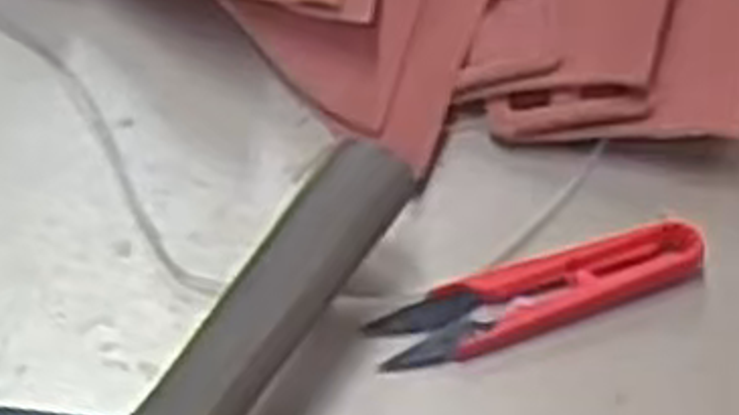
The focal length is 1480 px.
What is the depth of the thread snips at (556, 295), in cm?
44.4
